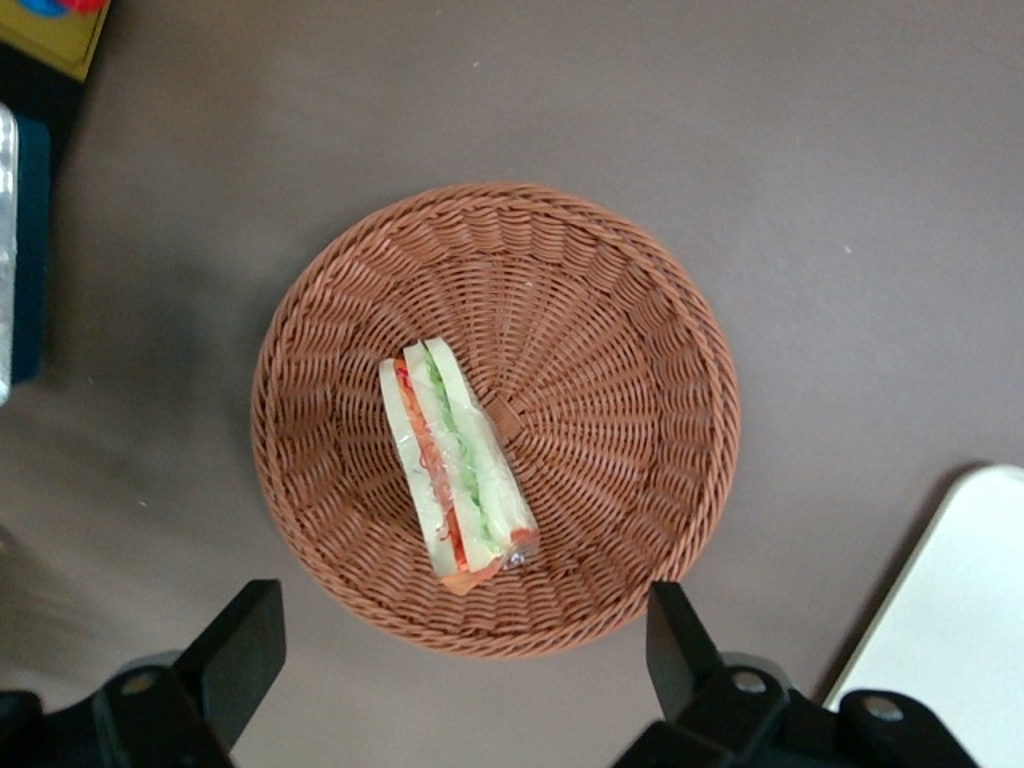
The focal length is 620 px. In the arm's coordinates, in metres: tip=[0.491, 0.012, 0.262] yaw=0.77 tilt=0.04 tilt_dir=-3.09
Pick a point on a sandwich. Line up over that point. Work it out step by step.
Sandwich: pixel (458, 464)
Spot straight below the gripper: (506, 419)
Gap right in the image ≈ -0.023 m
Gap up in the image ≈ -0.011 m
Image right, in the arm's axes = (cos(yaw), sin(yaw)) = (cos(0.77), sin(0.77)) = (0.718, 0.696)
Image up, in the arm's axes = (-sin(yaw), cos(yaw)) = (-0.696, 0.718)
Move = gap right × image right + gap up × image up = -0.023 × (0.718, 0.696) + (-0.011) × (-0.696, 0.718) = (-0.009, -0.024) m
Goal = tip + move = (0.491, 0.012) + (-0.009, -0.024) = (0.482, -0.012) m
Length of the move = √((-0.009)² + (-0.024)²) = 0.026 m
Lined up before the move (within 0.02 m)? 0.026 ≥ 0.02, so no
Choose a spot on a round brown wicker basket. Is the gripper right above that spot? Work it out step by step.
Round brown wicker basket: pixel (640, 319)
Spot straight below the gripper: (506, 419)
Gap right in the image ≈ 0.085 m
Gap up in the image ≈ 0.064 m
Image right, in the arm's axes = (cos(yaw), sin(yaw)) = (cos(0.77), sin(0.77)) = (0.718, 0.696)
Image up, in the arm's axes = (-sin(yaw), cos(yaw)) = (-0.696, 0.718)
Move = gap right × image right + gap up × image up = 0.085 × (0.718, 0.696) + 0.064 × (-0.696, 0.718) = (0.016, 0.105) m
Goal = tip + move = (0.491, 0.012) + (0.016, 0.105) = (0.507, 0.117) m
Length of the move = √(0.016² + 0.105²) = 0.106 m
Lined up (within 0.02 m)? 0.106 ≥ 0.02, so no
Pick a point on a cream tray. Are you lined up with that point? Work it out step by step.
Cream tray: pixel (960, 607)
Spot straight below the gripper: (506, 419)
Gap right in the image ≈ 0.318 m
Gap up in the image ≈ -0.143 m
Image right, in the arm's axes = (cos(yaw), sin(yaw)) = (cos(0.77), sin(0.77)) = (0.718, 0.696)
Image up, in the arm's axes = (-sin(yaw), cos(yaw)) = (-0.696, 0.718)
Move = gap right × image right + gap up × image up = 0.318 × (0.718, 0.696) + (-0.143) × (-0.696, 0.718) = (0.328, 0.119) m
Goal = tip + move = (0.491, 0.012) + (0.328, 0.119) = (0.819, 0.131) m
Length of the move = √(0.328² + 0.119²) = 0.349 m
Lined up (within 0.02 m)? 0.349 ≥ 0.02, so no
